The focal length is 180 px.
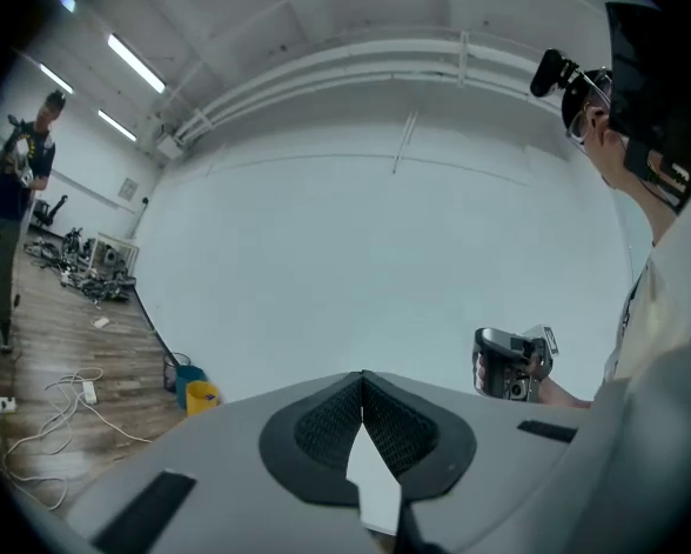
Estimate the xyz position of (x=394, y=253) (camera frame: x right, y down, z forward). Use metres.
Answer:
(0.271, -0.132, 0.957)

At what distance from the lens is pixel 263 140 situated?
5.689 ft

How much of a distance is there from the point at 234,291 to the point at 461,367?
1.58 meters

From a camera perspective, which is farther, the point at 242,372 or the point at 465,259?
the point at 242,372

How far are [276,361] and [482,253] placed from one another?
4.521 feet

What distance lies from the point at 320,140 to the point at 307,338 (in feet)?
5.46

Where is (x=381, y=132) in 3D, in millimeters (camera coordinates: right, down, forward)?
(283, -1203, 1218)

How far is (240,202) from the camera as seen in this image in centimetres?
151.8

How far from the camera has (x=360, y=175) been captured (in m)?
1.16

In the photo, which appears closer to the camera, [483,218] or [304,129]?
[483,218]

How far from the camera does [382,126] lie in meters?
1.23

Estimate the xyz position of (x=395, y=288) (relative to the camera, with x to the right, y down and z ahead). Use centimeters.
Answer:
(26.5, 6.2, 91.3)

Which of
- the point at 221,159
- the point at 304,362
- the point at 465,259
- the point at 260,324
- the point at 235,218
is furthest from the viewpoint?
the point at 221,159

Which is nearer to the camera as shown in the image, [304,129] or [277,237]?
[277,237]

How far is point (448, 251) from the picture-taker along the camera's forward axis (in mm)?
868

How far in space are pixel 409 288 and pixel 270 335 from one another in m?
0.91

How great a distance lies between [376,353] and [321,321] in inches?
14.04

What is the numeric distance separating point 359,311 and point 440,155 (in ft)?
3.93

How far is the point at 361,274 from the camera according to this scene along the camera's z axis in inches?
38.90

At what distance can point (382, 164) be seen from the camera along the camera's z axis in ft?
3.70

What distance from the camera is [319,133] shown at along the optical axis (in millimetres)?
1440

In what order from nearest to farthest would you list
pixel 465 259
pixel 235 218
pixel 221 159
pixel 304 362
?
pixel 465 259 → pixel 304 362 → pixel 235 218 → pixel 221 159

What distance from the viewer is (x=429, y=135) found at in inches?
42.42
